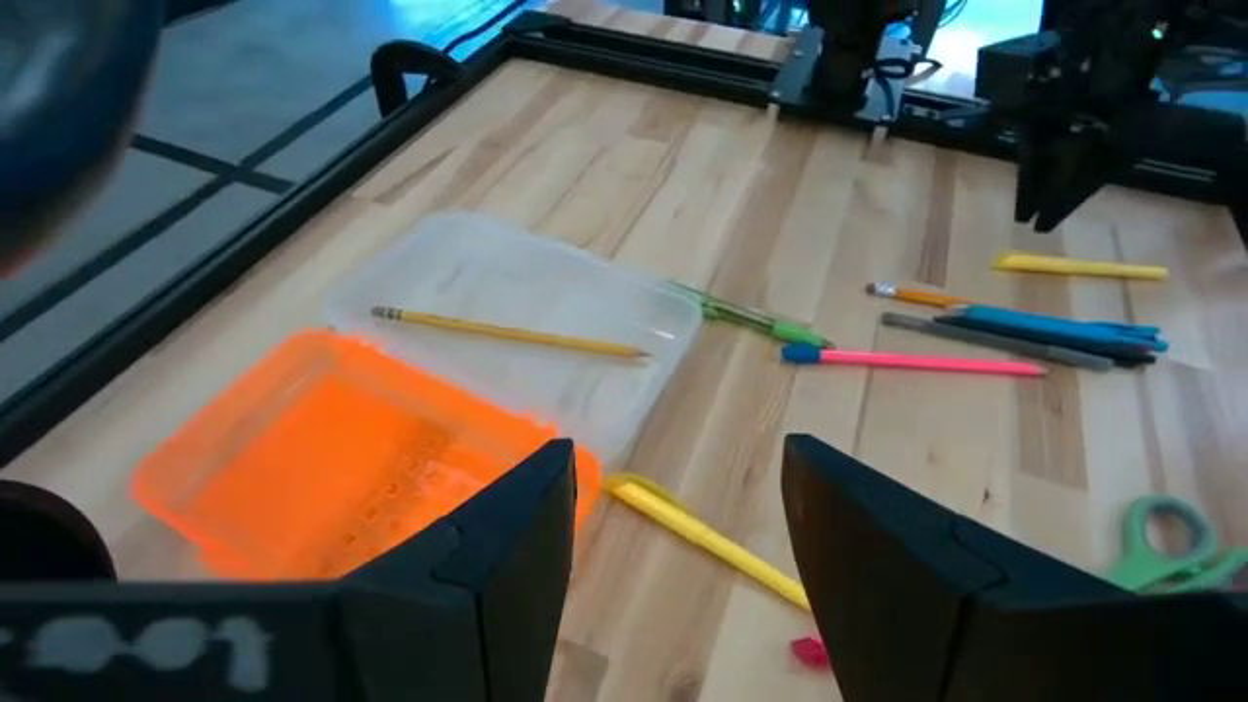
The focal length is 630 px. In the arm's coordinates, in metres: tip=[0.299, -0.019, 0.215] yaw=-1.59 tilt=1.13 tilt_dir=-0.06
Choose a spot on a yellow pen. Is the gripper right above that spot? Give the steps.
Yellow pen: pixel (634, 490)
Where the gripper would land: below the picture
Gap right in the picture ≈ 0.009 m
Gap up in the picture ≈ 0.129 m
Picture right, in the arm's axes = (cos(yaw), sin(yaw)) = (cos(-1.59), sin(-1.59)) = (-0.019, -1.000)
Picture up, in the arm's axes = (-sin(yaw), cos(yaw)) = (1.000, -0.019)
Move = gap right * picture right + gap up * picture up = 0.009 * (-0.019, -1.000) + 0.129 * (1.000, -0.019) = (0.129, -0.011) m
Goal = tip + move = (0.299, -0.019) + (0.129, -0.011) = (0.428, -0.030) m
Length of the move = sqrt(0.129^2 + (-0.011)^2) = 0.129 m
Lined up (within 0.02 m)? 0.129 >= 0.02, so no
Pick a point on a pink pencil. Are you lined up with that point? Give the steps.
Pink pencil: pixel (800, 353)
Where the gripper would land: below the picture
Gap right in the picture ≈ 0.120 m
Gap up in the picture ≈ 0.233 m
Picture right, in the arm's axes = (cos(yaw), sin(yaw)) = (cos(-1.59), sin(-1.59)) = (-0.019, -1.000)
Picture up, in the arm's axes = (-sin(yaw), cos(yaw)) = (1.000, -0.019)
Move = gap right * picture right + gap up * picture up = 0.120 * (-0.019, -1.000) + 0.233 * (1.000, -0.019) = (0.231, -0.124) m
Goal = tip + move = (0.299, -0.019) + (0.231, -0.124) = (0.530, -0.143) m
Length of the move = sqrt(0.231^2 + (-0.124)^2) = 0.262 m
Lined up (within 0.02 m)? 0.262 >= 0.02, so no
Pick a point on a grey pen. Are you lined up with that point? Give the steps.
Grey pen: pixel (1042, 351)
Where the gripper would land: below the picture
Gap right in the picture ≈ 0.291 m
Gap up in the picture ≈ 0.243 m
Picture right, in the arm's axes = (cos(yaw), sin(yaw)) = (cos(-1.59), sin(-1.59)) = (-0.019, -1.000)
Picture up, in the arm's axes = (-sin(yaw), cos(yaw)) = (1.000, -0.019)
Move = gap right * picture right + gap up * picture up = 0.291 * (-0.019, -1.000) + 0.243 * (1.000, -0.019) = (0.237, -0.296) m
Goal = tip + move = (0.299, -0.019) + (0.237, -0.296) = (0.536, -0.315) m
Length of the move = sqrt(0.237^2 + (-0.296)^2) = 0.379 m
Lined up (within 0.02 m)? 0.379 >= 0.02, so no
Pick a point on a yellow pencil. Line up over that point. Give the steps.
Yellow pencil: pixel (387, 312)
Where the gripper would land: below the picture
Gap right in the picture ≈ -0.161 m
Gap up in the picture ≈ 0.263 m
Picture right, in the arm's axes = (cos(yaw), sin(yaw)) = (cos(-1.59), sin(-1.59)) = (-0.019, -1.000)
Picture up, in the arm's axes = (-sin(yaw), cos(yaw)) = (1.000, -0.019)
Move = gap right * picture right + gap up * picture up = -0.161 * (-0.019, -1.000) + 0.263 * (1.000, -0.019) = (0.266, 0.156) m
Goal = tip + move = (0.299, -0.019) + (0.266, 0.156) = (0.565, 0.137) m
Length of the move = sqrt(0.266^2 + 0.156^2) = 0.308 m
Lined up already (within 0.02 m)? 0.308 >= 0.02, so no
